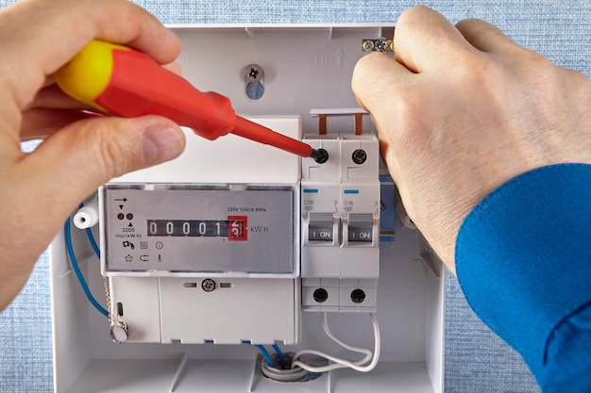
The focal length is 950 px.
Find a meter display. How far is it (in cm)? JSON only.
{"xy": [199, 229], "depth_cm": 46.9}
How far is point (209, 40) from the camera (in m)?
0.52
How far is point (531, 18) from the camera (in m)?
0.67
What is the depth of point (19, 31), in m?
0.31
